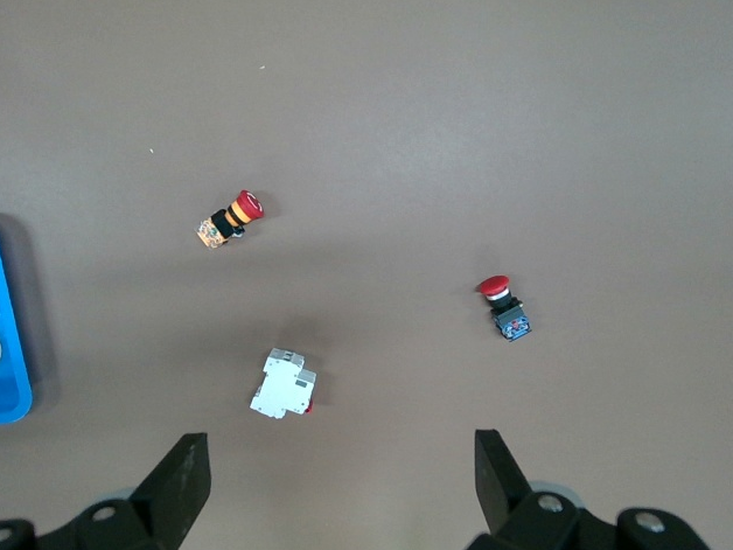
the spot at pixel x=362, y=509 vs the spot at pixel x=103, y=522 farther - The spot at pixel x=362, y=509.
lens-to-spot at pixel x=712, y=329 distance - 0.592m.
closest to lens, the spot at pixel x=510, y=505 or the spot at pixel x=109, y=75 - The spot at pixel x=510, y=505.
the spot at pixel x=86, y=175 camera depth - 0.550m.
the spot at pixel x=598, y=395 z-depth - 0.607m.
